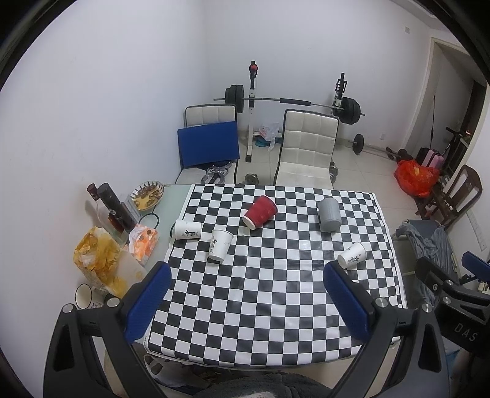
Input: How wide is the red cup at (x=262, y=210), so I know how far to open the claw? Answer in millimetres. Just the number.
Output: 76
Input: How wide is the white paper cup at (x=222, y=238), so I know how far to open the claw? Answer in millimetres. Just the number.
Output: 62
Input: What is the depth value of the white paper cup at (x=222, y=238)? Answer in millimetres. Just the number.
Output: 606
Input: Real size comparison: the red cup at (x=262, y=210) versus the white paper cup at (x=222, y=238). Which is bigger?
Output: red cup
